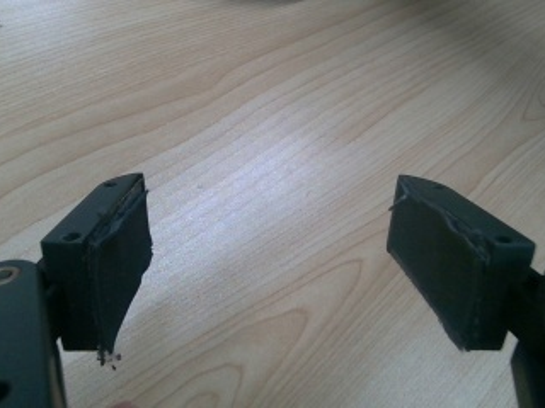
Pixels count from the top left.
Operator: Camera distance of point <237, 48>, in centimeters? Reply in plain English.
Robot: Point <237, 48> is at a depth of 22.2 cm.
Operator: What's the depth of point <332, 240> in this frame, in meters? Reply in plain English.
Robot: Point <332, 240> sits 0.184 m from the camera.
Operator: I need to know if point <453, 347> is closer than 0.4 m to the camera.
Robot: yes
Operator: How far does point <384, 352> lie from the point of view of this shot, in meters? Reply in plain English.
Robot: Point <384, 352> is at a depth of 0.166 m.
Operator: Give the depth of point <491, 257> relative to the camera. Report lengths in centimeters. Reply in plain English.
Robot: Looking through the camera, point <491, 257> is about 7.5 cm away.
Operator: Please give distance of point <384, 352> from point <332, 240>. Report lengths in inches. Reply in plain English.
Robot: In the real scene, point <384, 352> and point <332, 240> are separated by 2.2 in, point to point.
